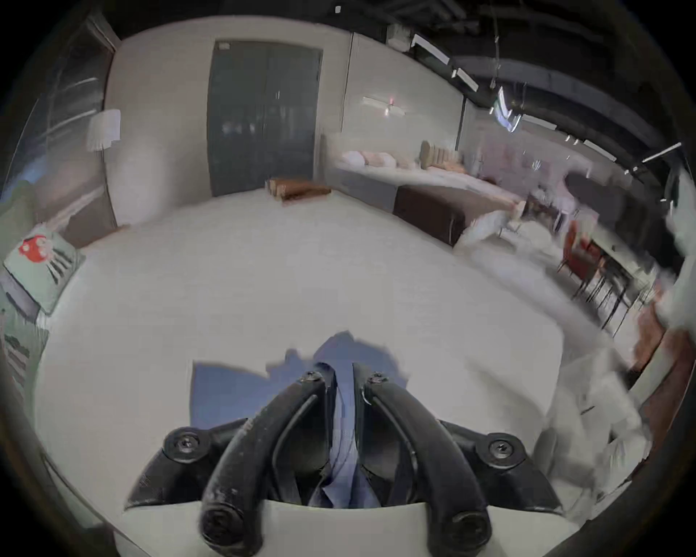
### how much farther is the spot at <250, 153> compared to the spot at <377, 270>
The distance from the camera to the spot at <250, 153> minus the distance to the spot at <377, 270> comes out to 1.64 m.

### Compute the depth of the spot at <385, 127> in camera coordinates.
The spot at <385, 127> has a depth from the camera of 2.97 m.

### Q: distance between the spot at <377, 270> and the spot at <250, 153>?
The actual distance between the spot at <377, 270> and the spot at <250, 153> is close to 2.62 m.

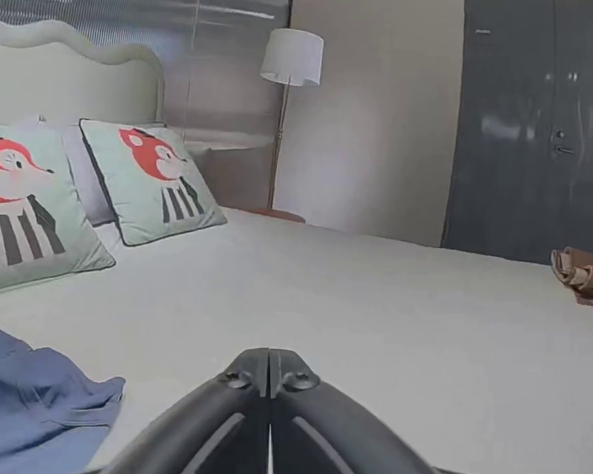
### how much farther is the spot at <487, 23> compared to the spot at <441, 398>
The distance from the camera to the spot at <487, 23> minus the distance to the spot at <441, 398> comes out to 1.81 m.

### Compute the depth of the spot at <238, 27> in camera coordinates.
The spot at <238, 27> has a depth from the camera of 2.15 m.

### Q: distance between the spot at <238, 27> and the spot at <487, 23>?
The actual distance between the spot at <238, 27> and the spot at <487, 23> is close to 1.81 m.

